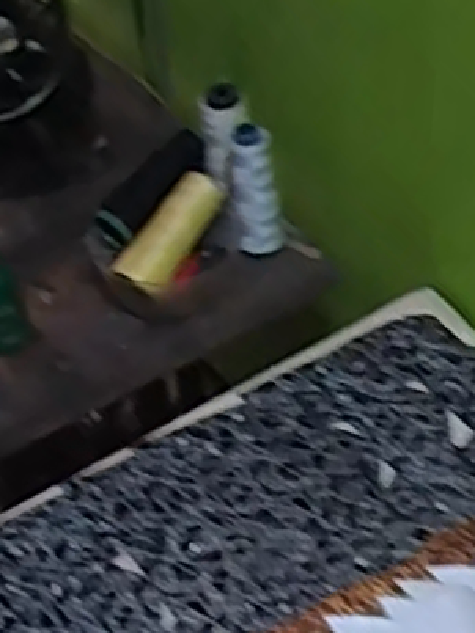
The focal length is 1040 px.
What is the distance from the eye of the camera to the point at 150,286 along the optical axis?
0.872 meters

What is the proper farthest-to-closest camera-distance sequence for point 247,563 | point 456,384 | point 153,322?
point 153,322, point 456,384, point 247,563

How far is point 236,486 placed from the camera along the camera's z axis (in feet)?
2.385

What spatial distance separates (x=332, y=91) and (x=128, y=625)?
21.01 inches

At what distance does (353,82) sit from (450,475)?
1.283 feet

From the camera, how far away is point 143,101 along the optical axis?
1.049m

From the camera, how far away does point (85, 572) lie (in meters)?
0.691

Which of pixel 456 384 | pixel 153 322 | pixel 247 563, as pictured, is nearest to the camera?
pixel 247 563

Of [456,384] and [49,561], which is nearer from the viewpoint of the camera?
[49,561]

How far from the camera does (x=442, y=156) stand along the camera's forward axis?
832mm

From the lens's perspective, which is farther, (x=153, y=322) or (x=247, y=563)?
(x=153, y=322)

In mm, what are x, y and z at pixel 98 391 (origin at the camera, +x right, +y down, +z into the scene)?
(-113, 63, 871)

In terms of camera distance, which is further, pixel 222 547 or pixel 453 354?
pixel 453 354

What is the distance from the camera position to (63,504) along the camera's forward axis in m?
0.721

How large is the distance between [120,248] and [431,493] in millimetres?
326

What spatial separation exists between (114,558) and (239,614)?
97mm

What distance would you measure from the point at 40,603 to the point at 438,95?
46.7 cm

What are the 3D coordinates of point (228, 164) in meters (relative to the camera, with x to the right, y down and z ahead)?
(-0.006, -0.126, 0.902)

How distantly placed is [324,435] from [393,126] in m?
0.297

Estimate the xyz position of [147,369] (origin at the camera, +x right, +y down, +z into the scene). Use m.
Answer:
(-0.075, 0.046, 0.885)

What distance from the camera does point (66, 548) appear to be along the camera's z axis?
70.2 centimetres

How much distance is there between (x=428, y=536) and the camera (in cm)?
68.6

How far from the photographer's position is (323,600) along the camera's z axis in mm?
654
